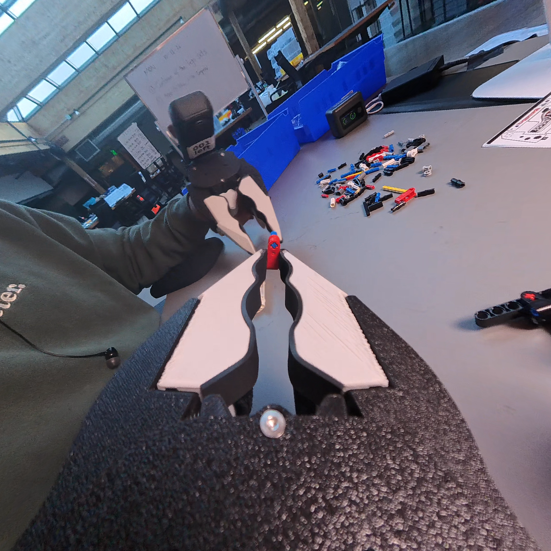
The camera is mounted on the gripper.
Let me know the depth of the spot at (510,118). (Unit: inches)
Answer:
10.5 in
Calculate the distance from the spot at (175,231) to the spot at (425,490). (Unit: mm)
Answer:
433 mm
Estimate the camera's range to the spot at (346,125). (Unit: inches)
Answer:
20.3 in
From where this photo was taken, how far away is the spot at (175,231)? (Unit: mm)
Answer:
406 mm
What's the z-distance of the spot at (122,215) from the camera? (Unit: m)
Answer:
4.113 m
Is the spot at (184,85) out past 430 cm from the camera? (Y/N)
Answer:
N
